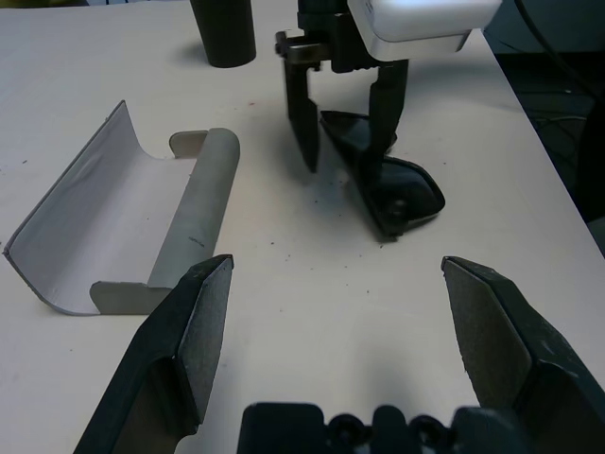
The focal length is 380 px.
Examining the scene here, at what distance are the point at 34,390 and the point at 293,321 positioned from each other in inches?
4.93

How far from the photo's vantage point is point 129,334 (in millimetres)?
189

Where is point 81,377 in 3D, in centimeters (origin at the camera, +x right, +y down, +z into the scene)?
(-10.5, 7.1, 17.4)

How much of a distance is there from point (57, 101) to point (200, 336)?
16.96 inches

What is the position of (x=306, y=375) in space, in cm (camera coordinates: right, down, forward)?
(0.2, 6.6, 16.5)

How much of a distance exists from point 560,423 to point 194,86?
41.3 centimetres

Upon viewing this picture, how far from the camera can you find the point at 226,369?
0.561 ft

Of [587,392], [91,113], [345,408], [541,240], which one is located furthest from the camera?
[91,113]

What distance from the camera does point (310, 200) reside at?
249 mm

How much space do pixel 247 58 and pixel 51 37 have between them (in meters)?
0.379

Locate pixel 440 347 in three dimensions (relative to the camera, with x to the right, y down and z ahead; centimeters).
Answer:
(6.3, 5.4, 16.8)

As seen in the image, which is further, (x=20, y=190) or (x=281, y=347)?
(x=20, y=190)

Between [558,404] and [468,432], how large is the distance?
26 mm

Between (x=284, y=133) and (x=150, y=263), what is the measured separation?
6.16 inches

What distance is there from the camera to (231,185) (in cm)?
26.3

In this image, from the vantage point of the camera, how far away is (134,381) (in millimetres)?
68

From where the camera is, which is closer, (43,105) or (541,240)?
(541,240)

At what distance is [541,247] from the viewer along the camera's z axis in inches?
7.99

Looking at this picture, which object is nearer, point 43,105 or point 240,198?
point 240,198

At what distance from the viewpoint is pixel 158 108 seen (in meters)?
0.369

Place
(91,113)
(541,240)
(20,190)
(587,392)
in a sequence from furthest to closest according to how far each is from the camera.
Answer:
(91,113), (20,190), (541,240), (587,392)

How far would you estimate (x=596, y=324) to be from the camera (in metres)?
0.168

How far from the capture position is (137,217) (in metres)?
0.247
